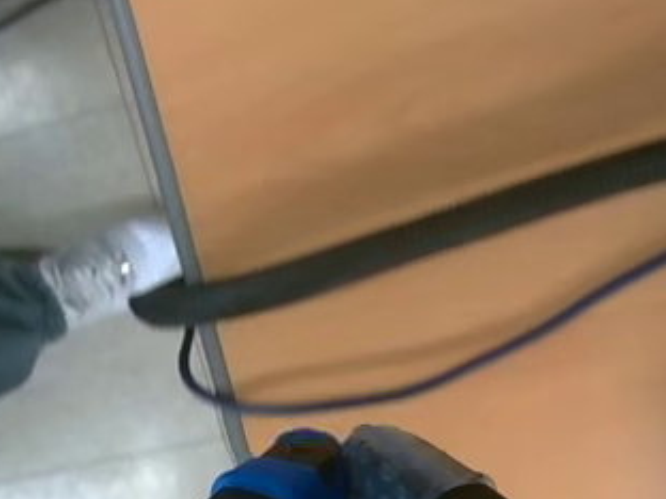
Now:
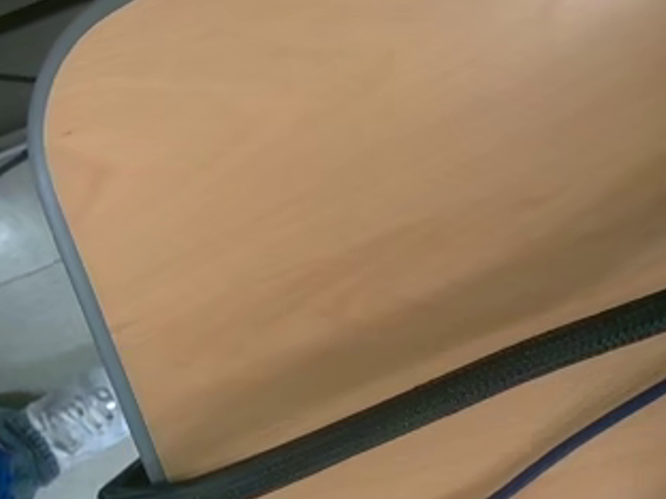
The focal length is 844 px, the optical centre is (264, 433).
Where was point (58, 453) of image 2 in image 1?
[68, 310]
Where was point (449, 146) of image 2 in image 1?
out of view
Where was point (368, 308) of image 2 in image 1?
[432, 116]
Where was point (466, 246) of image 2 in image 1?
[544, 57]
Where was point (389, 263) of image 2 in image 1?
[461, 68]
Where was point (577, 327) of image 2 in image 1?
[651, 147]
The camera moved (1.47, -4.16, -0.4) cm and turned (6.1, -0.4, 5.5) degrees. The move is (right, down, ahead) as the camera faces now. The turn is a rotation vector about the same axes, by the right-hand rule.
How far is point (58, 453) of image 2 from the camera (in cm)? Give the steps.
Same point in image 1: (68, 310)
Lens distortion: small
Corrected for the turn = (68, 310) rotated by (-6.1, 0.4, -5.5) degrees = (69, 419)
Shift in y = 419 − 453 = -34 px
Pixels from centre = 419 − 433 = -14 px
Depth = (focal length × move down − pixels from centre × move ahead) ÷ shift = (844 × (-4.16) − (-14) × (-0.4)) ÷ (-34) = (-3511.04 − 5.6) ÷ (-34) = -3516.64 ÷ (-34) = 103.4 cm
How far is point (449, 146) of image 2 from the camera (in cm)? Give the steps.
Same point in image 1: out of view, so can't triangulate
Estimated depth ≈ 30.6 cm
